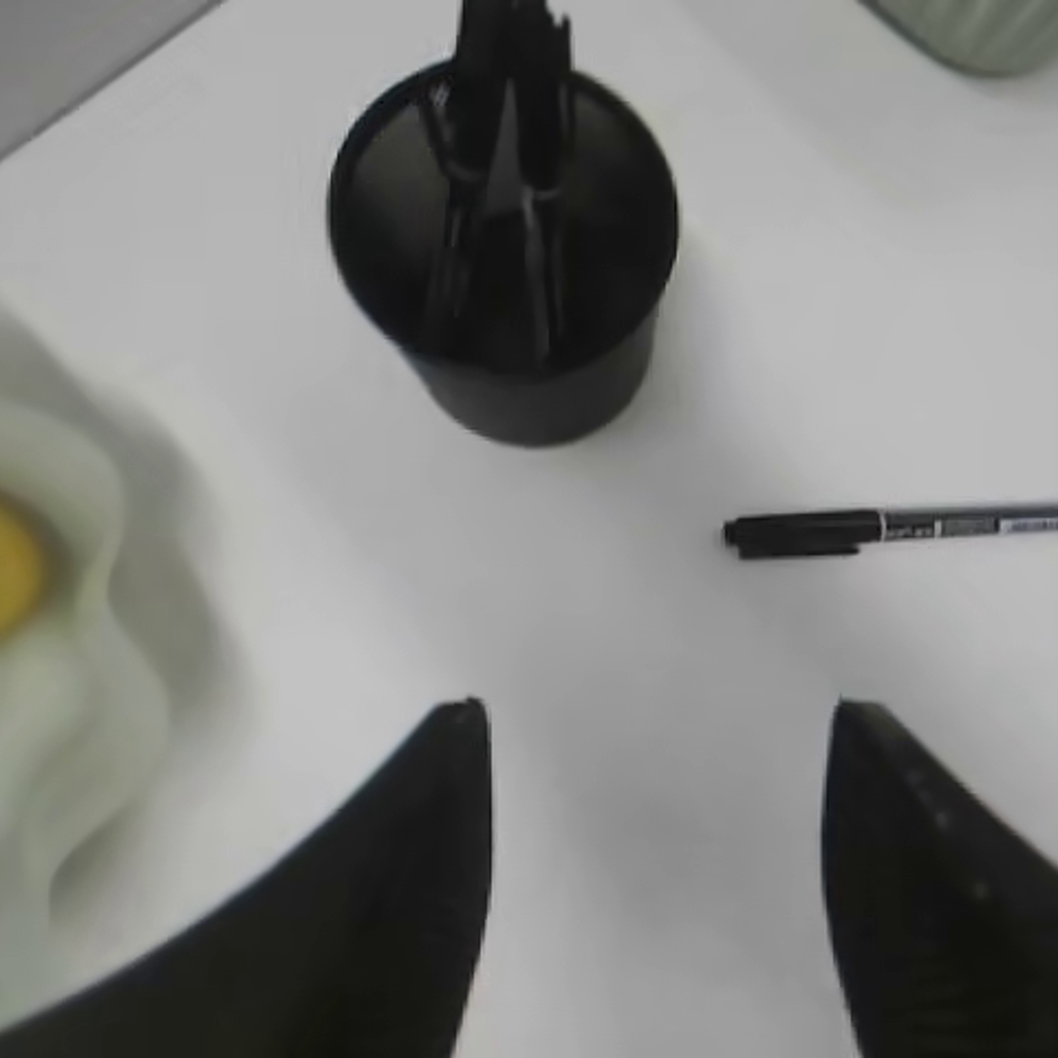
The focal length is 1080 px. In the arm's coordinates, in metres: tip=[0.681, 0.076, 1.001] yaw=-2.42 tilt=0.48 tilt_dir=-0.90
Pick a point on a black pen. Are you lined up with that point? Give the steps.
Black pen: pixel (834, 534)
Spot straight below the gripper: (620, 668)
Error right in the image ≈ 0.067 m
Error up in the image ≈ 0.044 m
Image right, in the arm's axes = (cos(yaw), sin(yaw)) = (cos(-2.42), sin(-2.42)) = (-0.751, -0.661)
Image up, in the arm's axes = (-sin(yaw), cos(yaw)) = (0.661, -0.751)
Move = error right · image right + error up · image up = 0.067 · (-0.751, -0.661) + 0.044 · (0.661, -0.751) = (-0.021, -0.077) m
Target = tip + move = (0.681, 0.076) + (-0.021, -0.077) = (0.660, -0.001) m
Distance to move = √((-0.021)² + (-0.077)²) = 0.080 m
Lined up (within 0.02 m)? 0.080 ≥ 0.02, so no
